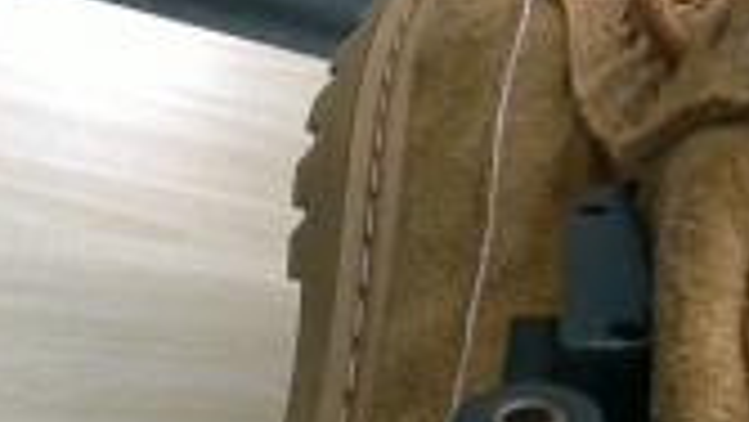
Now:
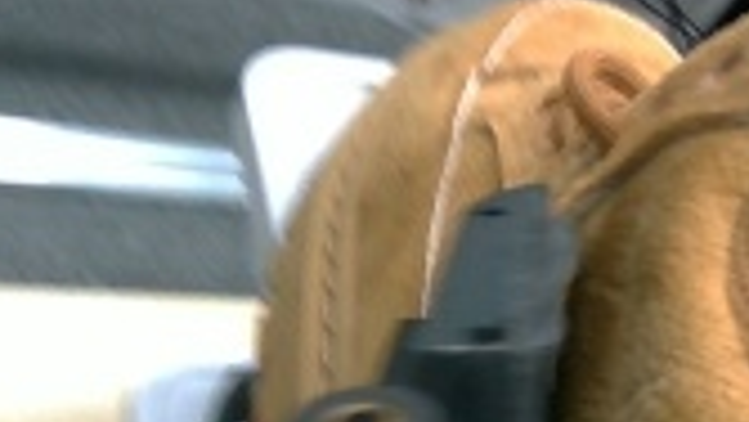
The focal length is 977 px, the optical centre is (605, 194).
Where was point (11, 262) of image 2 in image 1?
hidden
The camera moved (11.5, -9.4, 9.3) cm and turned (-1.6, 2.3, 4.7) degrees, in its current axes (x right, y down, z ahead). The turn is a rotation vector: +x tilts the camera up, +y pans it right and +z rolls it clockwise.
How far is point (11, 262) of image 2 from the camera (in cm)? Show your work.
In image 1: hidden, so can't triangulate
Estimated depth: about 106.0 cm
